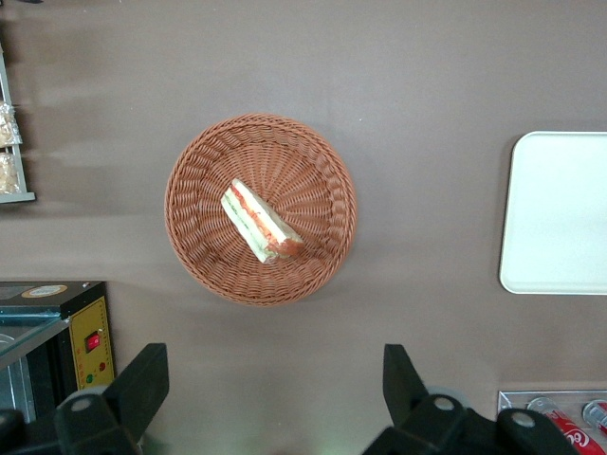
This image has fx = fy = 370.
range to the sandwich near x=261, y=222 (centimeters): 51.4
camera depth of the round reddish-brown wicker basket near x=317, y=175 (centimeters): 58.6
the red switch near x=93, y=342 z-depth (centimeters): 59.5
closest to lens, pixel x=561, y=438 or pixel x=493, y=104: pixel x=561, y=438
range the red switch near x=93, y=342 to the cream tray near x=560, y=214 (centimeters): 78.8
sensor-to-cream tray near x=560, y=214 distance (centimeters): 59.5
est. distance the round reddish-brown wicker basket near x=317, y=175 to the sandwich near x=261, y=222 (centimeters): 13.2
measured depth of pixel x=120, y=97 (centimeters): 58.3
